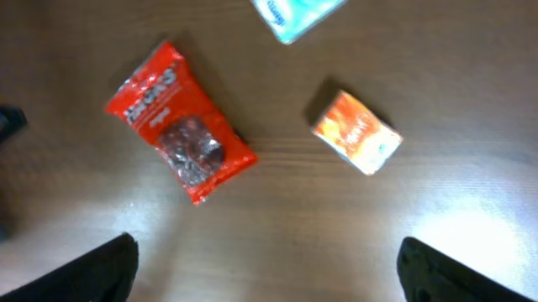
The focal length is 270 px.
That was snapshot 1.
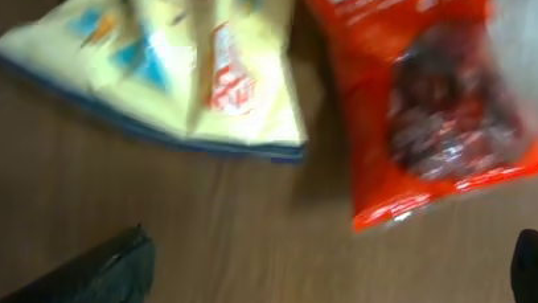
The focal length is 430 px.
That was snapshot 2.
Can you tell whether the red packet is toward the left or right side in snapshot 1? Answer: left
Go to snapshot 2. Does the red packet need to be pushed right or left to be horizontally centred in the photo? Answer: left
